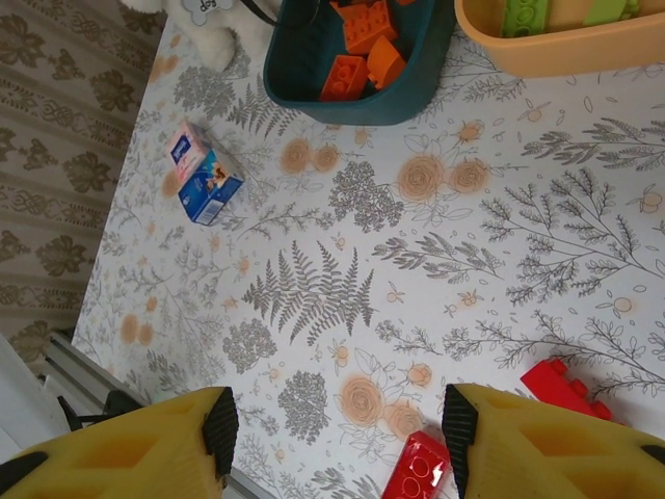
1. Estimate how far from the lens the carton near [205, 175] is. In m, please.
0.465
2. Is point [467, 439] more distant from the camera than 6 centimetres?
Yes.
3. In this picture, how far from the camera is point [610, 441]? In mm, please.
64
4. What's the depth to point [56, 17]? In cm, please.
58.7
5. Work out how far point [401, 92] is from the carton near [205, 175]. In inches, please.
10.1
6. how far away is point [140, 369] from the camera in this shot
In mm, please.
511
